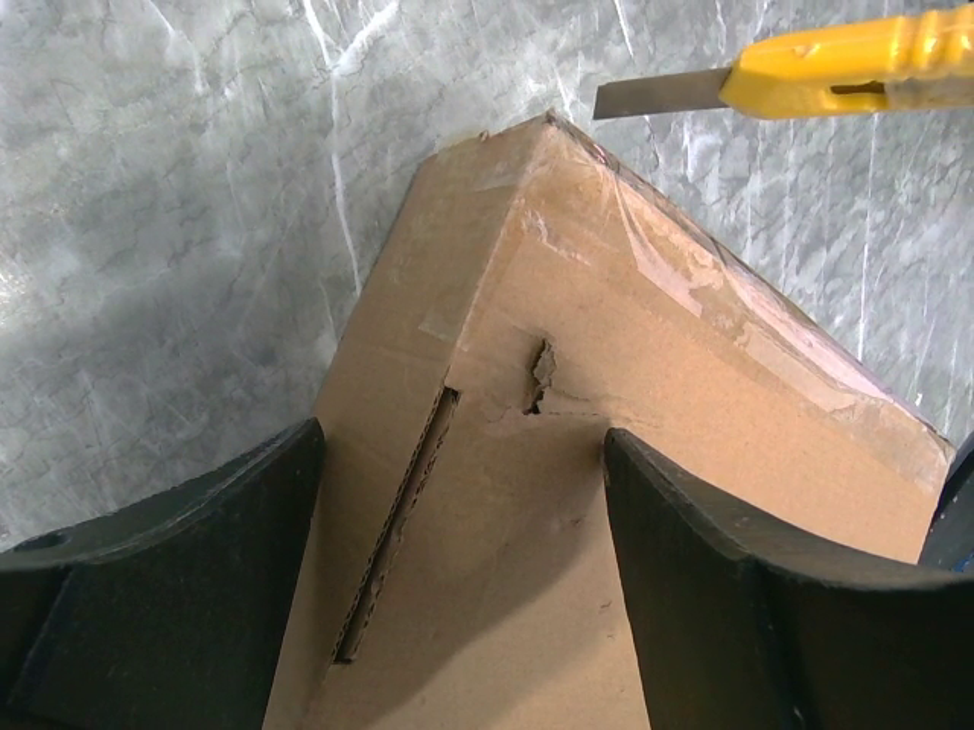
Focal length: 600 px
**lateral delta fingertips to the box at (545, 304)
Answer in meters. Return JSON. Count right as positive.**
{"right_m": 0.019}

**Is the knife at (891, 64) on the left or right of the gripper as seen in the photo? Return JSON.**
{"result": "right"}

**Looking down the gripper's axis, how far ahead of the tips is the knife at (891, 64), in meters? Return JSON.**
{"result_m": 0.009}

